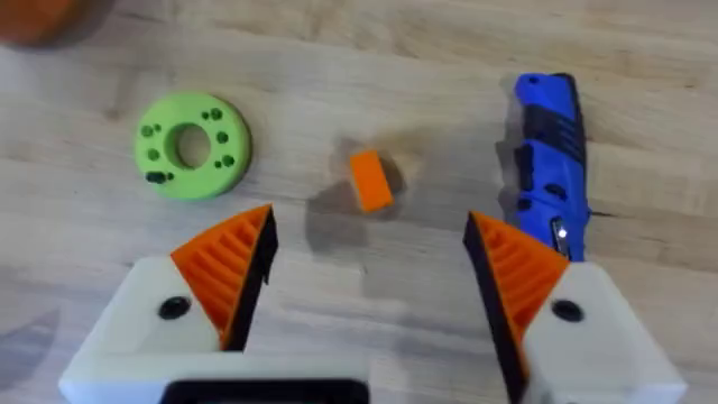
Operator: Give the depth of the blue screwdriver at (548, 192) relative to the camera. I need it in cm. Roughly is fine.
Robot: 31 cm
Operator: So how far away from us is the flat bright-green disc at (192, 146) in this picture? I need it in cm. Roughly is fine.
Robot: 34 cm
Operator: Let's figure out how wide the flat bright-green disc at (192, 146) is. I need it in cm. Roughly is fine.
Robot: 9 cm
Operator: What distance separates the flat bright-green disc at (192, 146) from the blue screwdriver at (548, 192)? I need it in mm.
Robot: 287 mm
